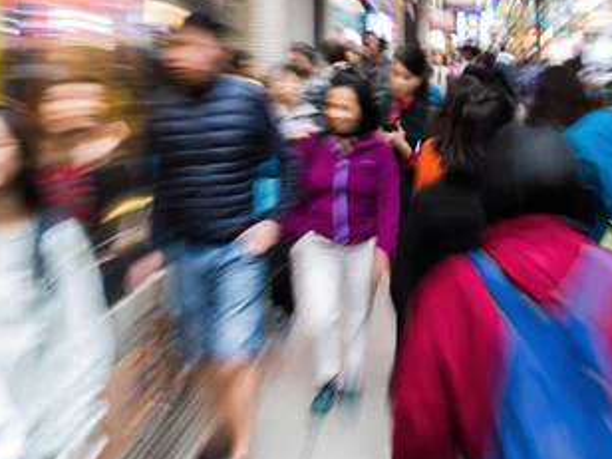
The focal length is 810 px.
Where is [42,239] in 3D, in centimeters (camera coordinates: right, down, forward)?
(-74, 2, 242)

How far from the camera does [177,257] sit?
12.2 ft

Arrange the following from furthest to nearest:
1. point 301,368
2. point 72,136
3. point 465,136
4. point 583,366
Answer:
1. point 301,368
2. point 72,136
3. point 465,136
4. point 583,366

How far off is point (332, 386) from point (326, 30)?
11.5 metres

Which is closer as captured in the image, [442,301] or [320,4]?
[442,301]

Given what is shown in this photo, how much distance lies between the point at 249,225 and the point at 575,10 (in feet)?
63.7

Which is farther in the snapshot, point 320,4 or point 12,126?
point 320,4

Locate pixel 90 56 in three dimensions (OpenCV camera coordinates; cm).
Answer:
(-132, -107, 510)

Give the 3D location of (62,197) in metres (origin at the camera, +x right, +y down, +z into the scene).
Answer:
(-0.99, -0.14, 3.45)

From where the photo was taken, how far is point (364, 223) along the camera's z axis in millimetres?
4152

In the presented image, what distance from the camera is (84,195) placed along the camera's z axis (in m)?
3.99

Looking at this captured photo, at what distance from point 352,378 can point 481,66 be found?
2.03 meters

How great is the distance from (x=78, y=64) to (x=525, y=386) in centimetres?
404

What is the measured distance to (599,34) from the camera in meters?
19.1

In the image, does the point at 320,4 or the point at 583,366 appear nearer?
the point at 583,366

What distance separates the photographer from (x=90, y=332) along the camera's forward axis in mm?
2512

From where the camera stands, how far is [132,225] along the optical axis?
5103 mm

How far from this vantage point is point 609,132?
3.33 metres

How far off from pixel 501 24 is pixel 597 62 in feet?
86.6

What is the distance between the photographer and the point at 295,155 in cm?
420

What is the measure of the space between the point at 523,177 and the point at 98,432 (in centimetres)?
240

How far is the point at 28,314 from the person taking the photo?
2.43 meters

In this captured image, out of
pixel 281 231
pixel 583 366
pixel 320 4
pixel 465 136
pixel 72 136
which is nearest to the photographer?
pixel 583 366
